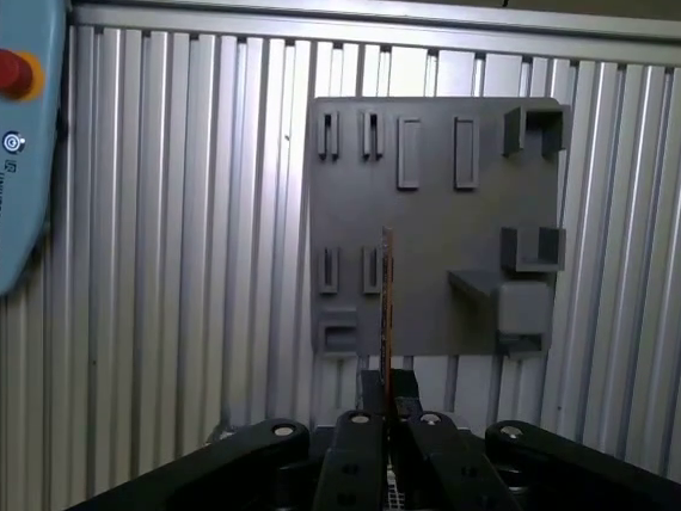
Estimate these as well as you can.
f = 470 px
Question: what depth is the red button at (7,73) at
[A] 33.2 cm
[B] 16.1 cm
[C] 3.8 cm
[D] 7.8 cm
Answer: [A] 33.2 cm

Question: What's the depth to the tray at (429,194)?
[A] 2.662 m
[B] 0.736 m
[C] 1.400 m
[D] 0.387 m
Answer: [D] 0.387 m

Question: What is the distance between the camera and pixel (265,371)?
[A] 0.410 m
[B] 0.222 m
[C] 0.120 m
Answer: [A] 0.410 m

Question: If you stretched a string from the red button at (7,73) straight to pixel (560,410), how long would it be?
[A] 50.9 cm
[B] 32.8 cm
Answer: [A] 50.9 cm

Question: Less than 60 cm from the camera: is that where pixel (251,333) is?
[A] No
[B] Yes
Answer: [B] Yes

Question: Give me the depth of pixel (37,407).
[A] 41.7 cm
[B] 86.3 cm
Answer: [A] 41.7 cm

